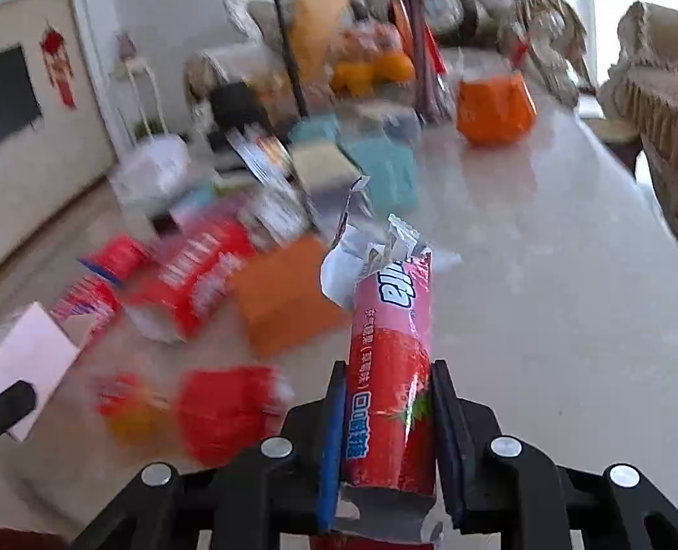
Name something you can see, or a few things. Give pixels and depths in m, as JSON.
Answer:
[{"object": "table", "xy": [577, 333], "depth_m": 0.181}, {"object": "long red snack wrapper", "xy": [393, 365], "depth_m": 0.105}, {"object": "orange box", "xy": [287, 308], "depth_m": 0.218}, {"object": "orange jelly cup", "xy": [133, 417], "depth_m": 0.165}, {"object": "crumpled red bag", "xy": [223, 417], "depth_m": 0.156}]

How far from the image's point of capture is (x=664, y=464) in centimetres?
10.8

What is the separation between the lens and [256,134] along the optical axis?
0.362m

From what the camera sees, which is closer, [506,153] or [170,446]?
[170,446]

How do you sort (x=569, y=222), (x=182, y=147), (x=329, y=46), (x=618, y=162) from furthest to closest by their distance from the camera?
(x=329, y=46) > (x=182, y=147) > (x=618, y=162) > (x=569, y=222)

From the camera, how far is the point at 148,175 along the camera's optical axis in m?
0.543

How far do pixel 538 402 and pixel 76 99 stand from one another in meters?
3.879

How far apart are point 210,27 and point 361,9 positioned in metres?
1.732

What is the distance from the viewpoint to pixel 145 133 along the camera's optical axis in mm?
3269

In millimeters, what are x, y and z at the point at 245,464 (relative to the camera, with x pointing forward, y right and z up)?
(73, -20, -38)

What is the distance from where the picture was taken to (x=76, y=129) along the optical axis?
2744 mm

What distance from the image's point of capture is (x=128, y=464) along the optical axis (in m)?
0.179

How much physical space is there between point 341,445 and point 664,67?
1388 millimetres

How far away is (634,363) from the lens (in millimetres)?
153

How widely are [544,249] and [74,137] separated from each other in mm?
3738

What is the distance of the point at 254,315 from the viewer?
0.214 meters

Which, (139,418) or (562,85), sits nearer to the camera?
(139,418)

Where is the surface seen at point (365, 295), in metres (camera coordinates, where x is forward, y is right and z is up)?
(0.129, 0.008, -0.007)
